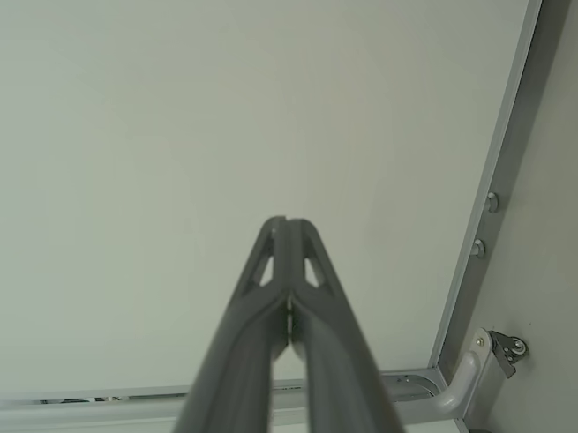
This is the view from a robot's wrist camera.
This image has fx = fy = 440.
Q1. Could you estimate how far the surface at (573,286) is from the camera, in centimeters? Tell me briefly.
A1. Roughly 64.0 centimeters from the viewpoint.

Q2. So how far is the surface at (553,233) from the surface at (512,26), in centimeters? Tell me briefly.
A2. Best guess: 31.6 centimeters.

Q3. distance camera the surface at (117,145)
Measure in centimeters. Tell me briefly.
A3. That's 62.6 centimeters.

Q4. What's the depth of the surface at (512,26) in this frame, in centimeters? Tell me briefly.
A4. I'd estimate 60.3 centimeters.

